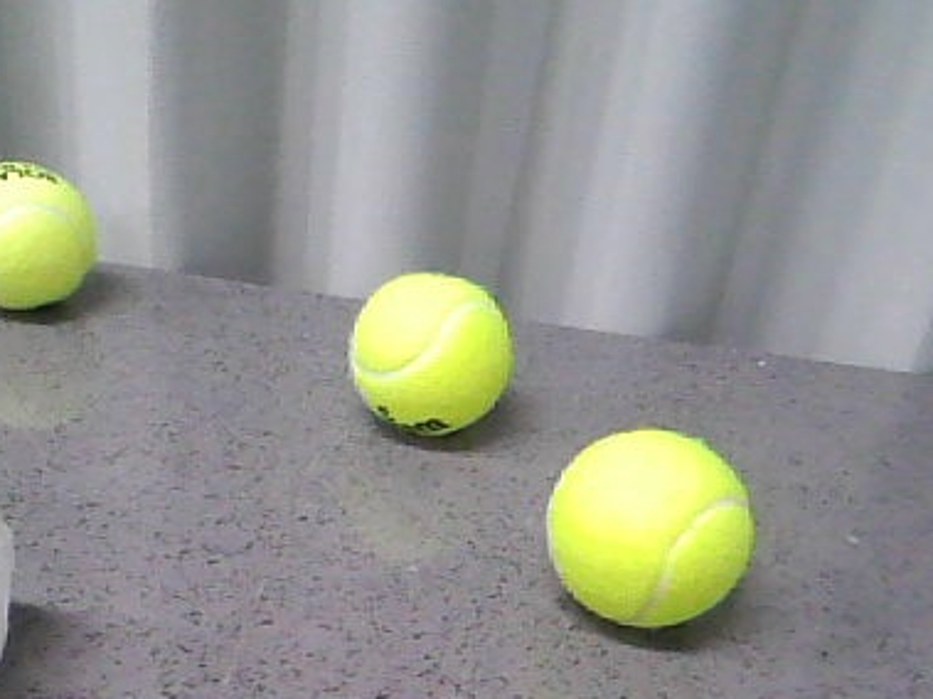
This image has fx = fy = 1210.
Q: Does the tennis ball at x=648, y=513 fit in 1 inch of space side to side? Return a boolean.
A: False
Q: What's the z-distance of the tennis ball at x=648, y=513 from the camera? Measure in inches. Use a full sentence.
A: Along the camera's viewing axis, the tennis ball at x=648, y=513 is 15.1 inches out.
